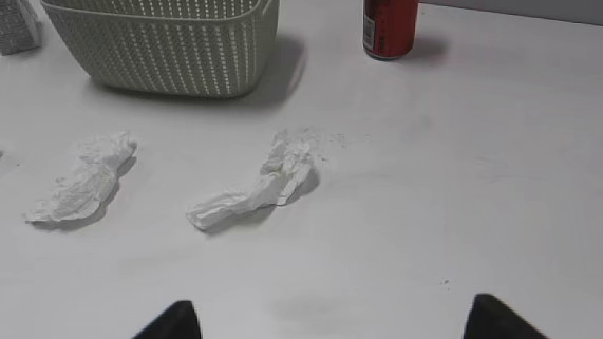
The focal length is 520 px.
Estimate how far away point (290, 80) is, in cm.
54.4
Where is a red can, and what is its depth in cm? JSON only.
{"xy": [391, 18], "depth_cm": 52.7}
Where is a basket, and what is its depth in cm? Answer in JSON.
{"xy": [172, 45], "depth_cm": 46.6}
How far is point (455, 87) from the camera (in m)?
0.536
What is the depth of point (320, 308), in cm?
36.9
